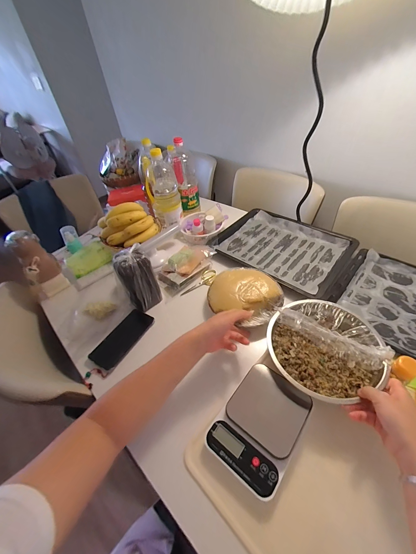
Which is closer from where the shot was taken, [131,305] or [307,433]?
[307,433]

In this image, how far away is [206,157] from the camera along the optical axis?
1114mm

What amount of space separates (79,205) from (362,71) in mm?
1173

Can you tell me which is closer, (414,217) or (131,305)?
(131,305)

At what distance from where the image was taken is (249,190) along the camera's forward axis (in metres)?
1.09

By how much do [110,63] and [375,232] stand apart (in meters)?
1.58

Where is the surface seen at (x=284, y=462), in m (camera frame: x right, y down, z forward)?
(0.121, 0.294, 0.370)

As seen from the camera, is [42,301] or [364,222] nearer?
[42,301]

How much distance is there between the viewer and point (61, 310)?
2.252 feet

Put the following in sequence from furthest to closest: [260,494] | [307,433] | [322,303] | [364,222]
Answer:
[364,222], [322,303], [307,433], [260,494]

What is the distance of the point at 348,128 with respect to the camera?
810mm

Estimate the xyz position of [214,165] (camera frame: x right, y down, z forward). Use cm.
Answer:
(2.9, -53.3, 112.2)

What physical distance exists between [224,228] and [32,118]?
1846 mm

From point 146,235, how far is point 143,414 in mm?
519

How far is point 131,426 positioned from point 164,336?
278 mm

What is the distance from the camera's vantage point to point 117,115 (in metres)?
1.41

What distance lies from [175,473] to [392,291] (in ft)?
2.11

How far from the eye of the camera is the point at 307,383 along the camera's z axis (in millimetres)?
425

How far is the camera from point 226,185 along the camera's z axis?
46.90 inches

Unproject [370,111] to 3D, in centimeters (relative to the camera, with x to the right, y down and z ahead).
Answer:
(52.2, -53.3, 75.3)

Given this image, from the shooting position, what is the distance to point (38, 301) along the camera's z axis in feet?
2.30

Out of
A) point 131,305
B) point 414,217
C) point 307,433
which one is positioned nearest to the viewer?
point 307,433

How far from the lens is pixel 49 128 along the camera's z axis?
73.65 inches
